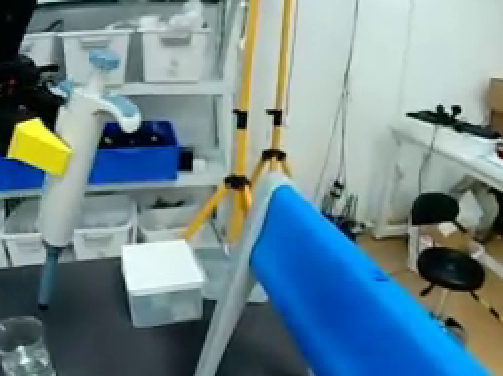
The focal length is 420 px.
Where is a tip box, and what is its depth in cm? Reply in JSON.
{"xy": [164, 279], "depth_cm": 56.0}
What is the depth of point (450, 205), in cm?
173.8
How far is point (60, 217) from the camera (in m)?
0.274
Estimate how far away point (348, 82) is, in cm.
244.4
